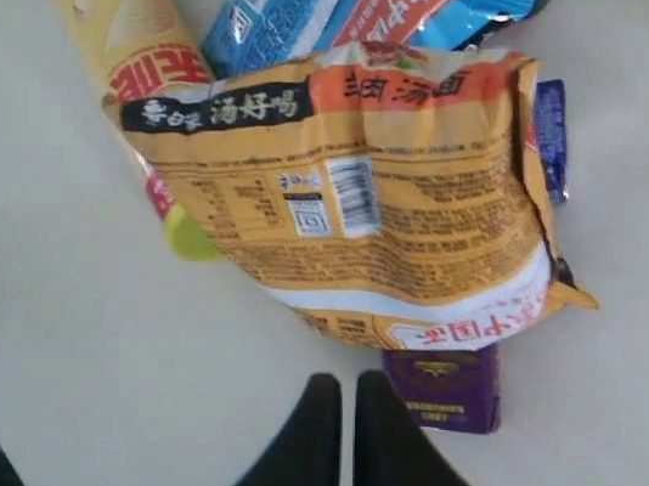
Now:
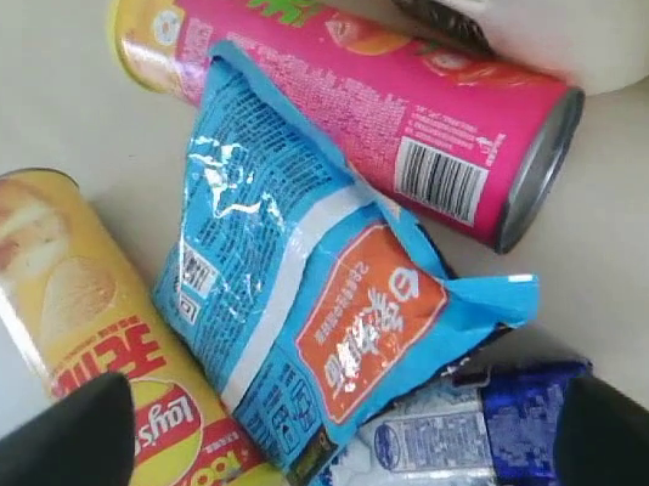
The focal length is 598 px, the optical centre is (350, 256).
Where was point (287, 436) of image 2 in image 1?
hidden
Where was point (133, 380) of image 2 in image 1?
[183, 82]
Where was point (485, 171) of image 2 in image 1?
out of view
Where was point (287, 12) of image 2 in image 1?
out of view
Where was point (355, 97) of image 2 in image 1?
out of view
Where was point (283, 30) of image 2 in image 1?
out of view
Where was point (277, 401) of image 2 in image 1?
hidden
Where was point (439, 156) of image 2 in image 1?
out of view
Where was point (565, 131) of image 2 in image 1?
out of view
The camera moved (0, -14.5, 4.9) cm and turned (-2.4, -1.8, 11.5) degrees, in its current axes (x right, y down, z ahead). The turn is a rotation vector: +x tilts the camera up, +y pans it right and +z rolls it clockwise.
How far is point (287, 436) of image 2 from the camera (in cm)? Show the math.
In image 1: hidden, so can't triangulate
Estimated depth: about 25.8 cm
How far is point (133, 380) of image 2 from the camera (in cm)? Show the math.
In image 1: (183, 82)
Lens distortion: small
Corrected for the turn = (183, 82) rotated by (2.4, 1.8, -11.5) degrees = (167, 92)
Shift in y = 92 - 380 = -288 px
Pixels from centre = 92 - 256 = -164 px
Depth = (focal length * move down - pixels from centre * move ahead) / shift = (598 * (-14.5) - (-164) * 4.9) / (-288) = (-8671 - (-803.6)) / (-288) = -7867.4 / (-288) = 27.3 cm
